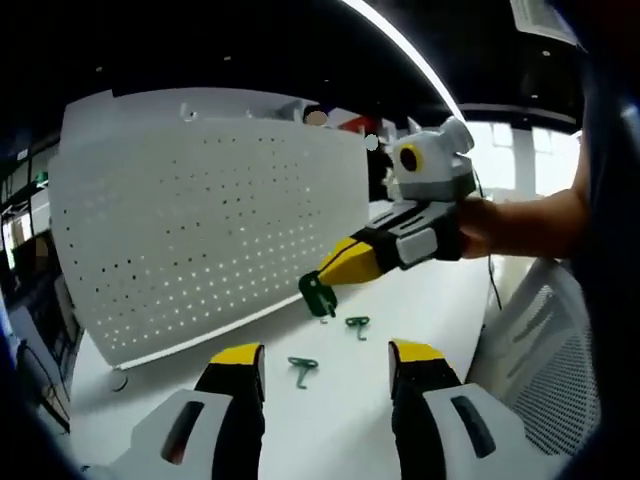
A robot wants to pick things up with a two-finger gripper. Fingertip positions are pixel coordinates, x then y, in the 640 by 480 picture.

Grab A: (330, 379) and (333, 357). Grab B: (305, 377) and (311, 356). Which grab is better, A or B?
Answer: B

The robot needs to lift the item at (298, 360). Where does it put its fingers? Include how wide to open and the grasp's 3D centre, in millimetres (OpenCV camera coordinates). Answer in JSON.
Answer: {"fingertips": [[291, 377], [315, 354]], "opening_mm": 55, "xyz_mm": [-29, 174, 272]}

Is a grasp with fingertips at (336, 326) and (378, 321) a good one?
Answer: Yes

